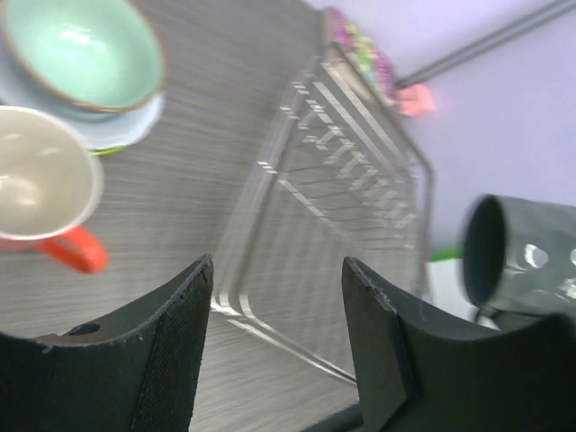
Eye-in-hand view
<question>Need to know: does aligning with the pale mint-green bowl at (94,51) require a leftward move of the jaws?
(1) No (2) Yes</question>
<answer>(2) Yes</answer>
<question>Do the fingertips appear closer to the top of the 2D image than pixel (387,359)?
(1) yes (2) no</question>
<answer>(1) yes</answer>
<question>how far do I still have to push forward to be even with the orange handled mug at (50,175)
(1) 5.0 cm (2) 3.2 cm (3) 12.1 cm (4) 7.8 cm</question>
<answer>(3) 12.1 cm</answer>
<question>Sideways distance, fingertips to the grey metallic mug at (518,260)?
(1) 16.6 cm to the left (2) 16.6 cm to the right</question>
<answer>(2) 16.6 cm to the right</answer>
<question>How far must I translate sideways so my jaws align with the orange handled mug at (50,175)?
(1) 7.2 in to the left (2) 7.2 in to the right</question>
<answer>(1) 7.2 in to the left</answer>
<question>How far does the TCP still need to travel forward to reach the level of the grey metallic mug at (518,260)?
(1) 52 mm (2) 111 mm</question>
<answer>(1) 52 mm</answer>
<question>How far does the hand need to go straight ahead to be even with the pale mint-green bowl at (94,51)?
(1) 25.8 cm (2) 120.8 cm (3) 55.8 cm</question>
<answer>(1) 25.8 cm</answer>
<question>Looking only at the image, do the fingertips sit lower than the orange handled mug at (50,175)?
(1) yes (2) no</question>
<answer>(1) yes</answer>
